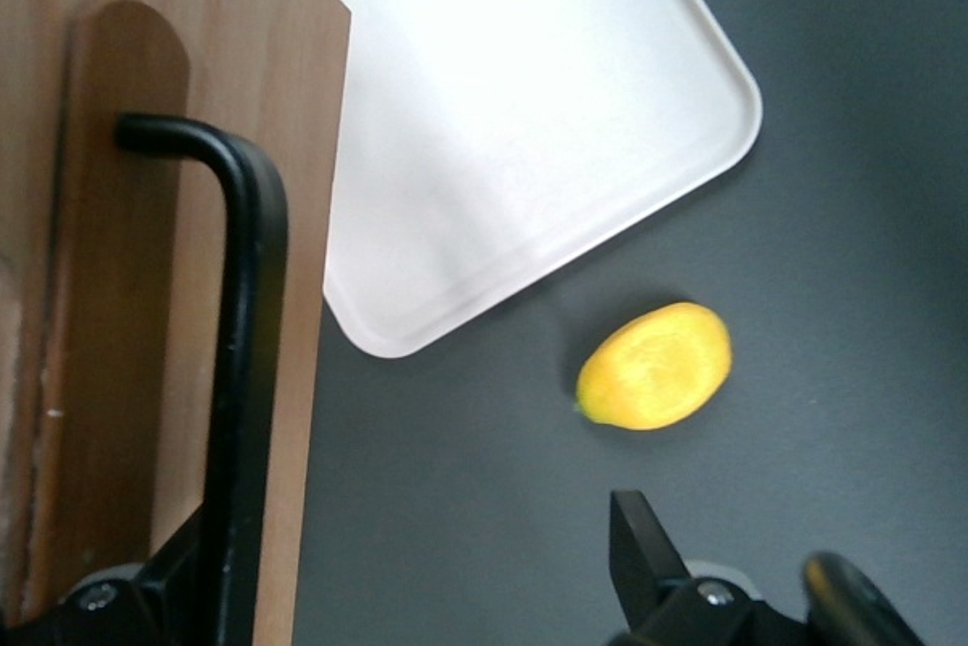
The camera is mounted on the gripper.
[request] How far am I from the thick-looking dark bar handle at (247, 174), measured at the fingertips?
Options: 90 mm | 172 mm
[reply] 90 mm
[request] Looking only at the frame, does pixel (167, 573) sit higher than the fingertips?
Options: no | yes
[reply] no
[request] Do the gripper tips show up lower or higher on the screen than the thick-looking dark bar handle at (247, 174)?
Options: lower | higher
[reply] lower
